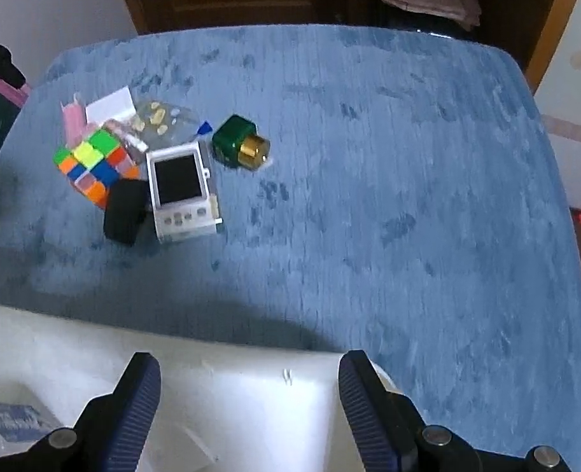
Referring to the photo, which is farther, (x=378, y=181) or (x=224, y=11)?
(x=224, y=11)

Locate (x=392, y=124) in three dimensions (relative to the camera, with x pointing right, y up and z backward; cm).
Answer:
(10.0, 10.8, -36.5)

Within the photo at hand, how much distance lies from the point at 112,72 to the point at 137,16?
1132 mm

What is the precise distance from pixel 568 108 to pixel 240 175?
82.3 cm

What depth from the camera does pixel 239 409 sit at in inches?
10.15

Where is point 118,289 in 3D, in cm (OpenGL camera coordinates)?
(-14.3, -4.4, -30.4)

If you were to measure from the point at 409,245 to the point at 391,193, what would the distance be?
1.96 inches

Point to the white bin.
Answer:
(245, 369)

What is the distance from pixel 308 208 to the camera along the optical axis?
32.8cm

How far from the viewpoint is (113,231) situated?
0.306 meters

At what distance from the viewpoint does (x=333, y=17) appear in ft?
4.153

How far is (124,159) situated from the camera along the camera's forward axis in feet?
1.067

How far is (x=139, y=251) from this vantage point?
31.9cm

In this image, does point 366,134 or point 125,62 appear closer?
point 366,134

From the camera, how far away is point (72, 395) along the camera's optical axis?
0.263 metres

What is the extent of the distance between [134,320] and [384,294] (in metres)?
0.197

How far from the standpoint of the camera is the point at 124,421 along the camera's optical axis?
7.8cm

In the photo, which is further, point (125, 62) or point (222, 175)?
point (125, 62)
